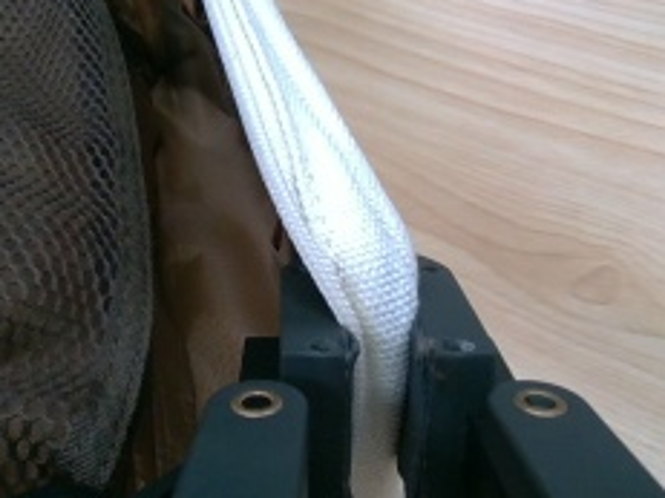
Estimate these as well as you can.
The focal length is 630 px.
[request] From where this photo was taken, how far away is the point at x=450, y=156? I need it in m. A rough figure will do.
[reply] approximately 0.22 metres
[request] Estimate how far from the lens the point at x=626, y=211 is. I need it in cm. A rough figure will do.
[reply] approximately 20 centimetres
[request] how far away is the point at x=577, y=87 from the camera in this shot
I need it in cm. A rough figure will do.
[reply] approximately 23 centimetres
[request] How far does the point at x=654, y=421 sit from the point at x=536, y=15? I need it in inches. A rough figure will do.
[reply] approximately 7 inches
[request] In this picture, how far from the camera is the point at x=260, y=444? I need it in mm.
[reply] approximately 63 millimetres
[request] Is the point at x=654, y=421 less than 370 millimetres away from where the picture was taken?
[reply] yes
